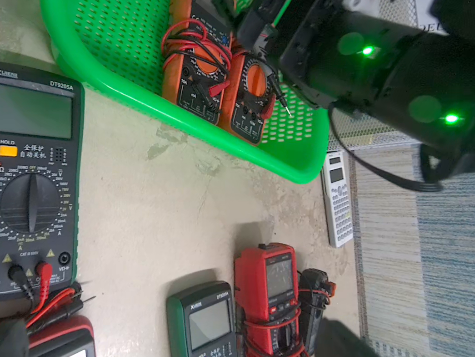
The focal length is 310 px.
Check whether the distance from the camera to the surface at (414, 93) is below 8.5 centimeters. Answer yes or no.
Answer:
no
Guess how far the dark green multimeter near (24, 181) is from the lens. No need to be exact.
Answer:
20 centimeters
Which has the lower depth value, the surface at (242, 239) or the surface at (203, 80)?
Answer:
the surface at (203, 80)
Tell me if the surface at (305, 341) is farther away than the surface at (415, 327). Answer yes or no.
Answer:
no
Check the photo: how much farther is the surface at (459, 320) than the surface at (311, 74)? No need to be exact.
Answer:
44 centimeters
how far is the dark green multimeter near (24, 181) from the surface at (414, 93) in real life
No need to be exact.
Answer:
26 centimeters
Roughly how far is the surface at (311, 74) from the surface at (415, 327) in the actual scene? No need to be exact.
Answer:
66 centimeters
